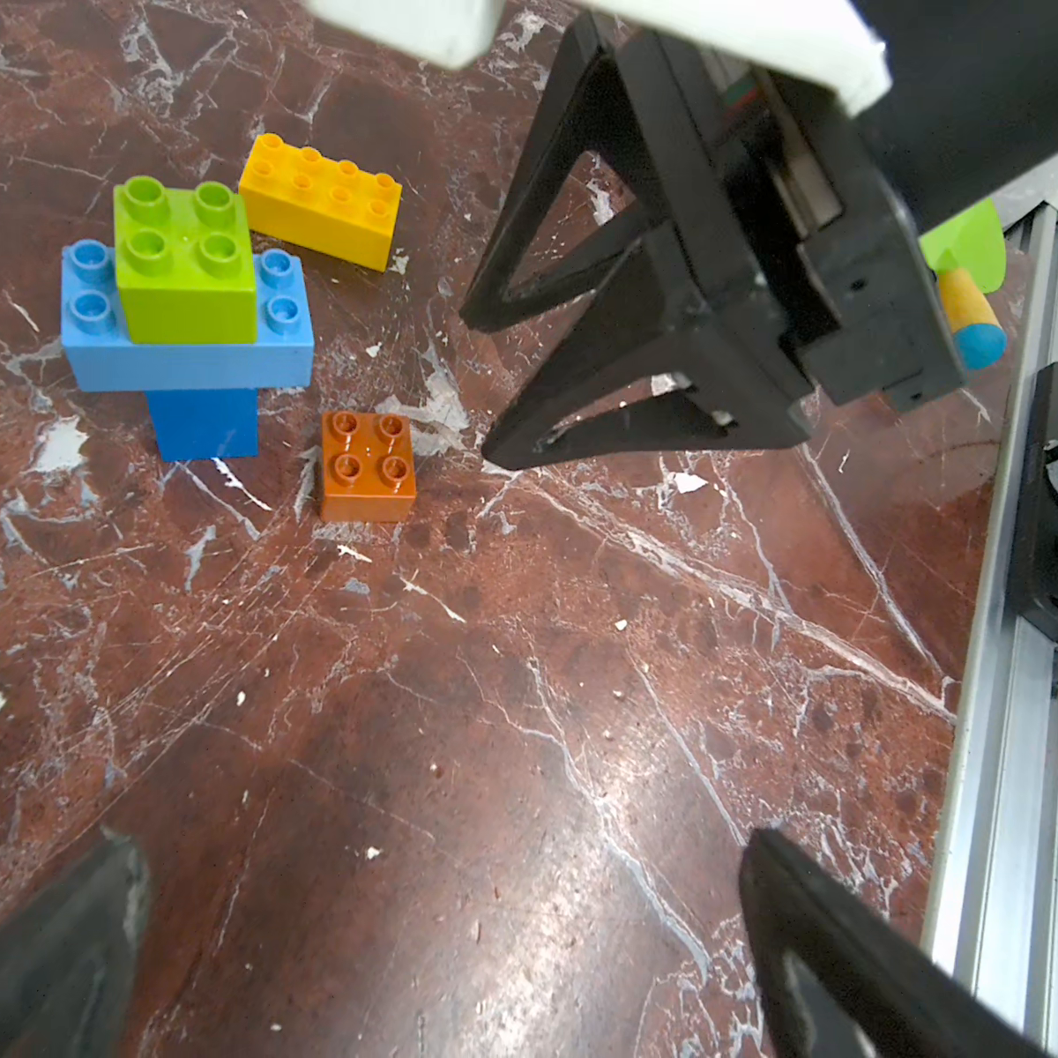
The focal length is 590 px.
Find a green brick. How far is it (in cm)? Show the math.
Pixel: (185, 263)
Endpoints: (115, 262), (251, 260)
Size in pixels = √((251 - 115)² + (262 - 260)²) = 136 px
Real size ≈ 3.1 cm
Depth = focal length · real size / size in pixels = 590 · 3.1 / 136 = 13.4 cm
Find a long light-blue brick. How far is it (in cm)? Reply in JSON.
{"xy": [185, 361], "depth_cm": 16.5}
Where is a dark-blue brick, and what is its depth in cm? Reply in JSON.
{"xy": [204, 422], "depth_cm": 19.4}
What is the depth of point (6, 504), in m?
0.186
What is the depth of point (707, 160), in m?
0.106
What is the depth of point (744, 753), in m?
0.223
